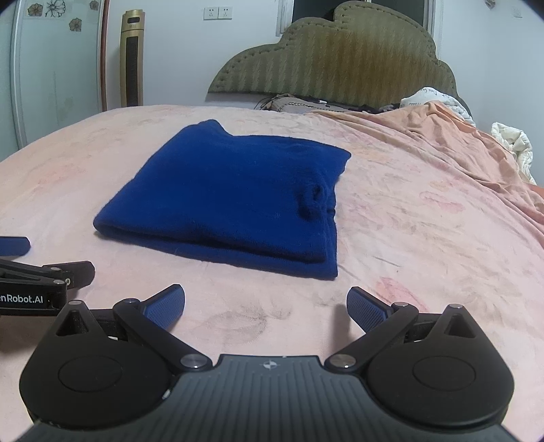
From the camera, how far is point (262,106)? ~55.7 inches
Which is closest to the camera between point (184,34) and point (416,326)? point (416,326)
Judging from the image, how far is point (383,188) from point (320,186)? ~6.1 inches
